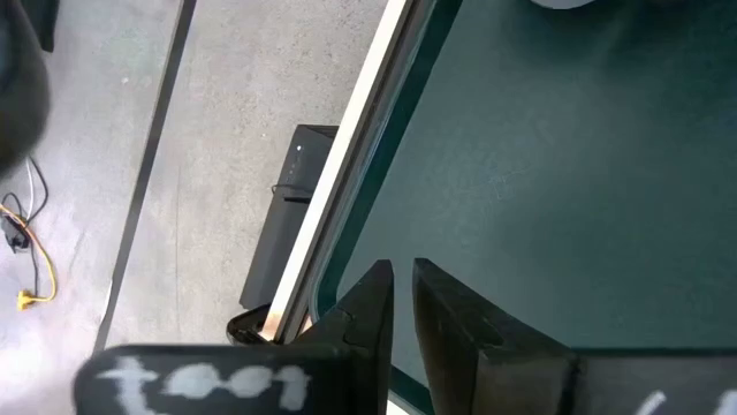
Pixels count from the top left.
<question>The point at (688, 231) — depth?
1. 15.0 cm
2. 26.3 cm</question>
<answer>2</answer>
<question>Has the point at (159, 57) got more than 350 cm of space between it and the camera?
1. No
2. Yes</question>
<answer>1</answer>
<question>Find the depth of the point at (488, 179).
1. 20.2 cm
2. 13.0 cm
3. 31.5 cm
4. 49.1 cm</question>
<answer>3</answer>
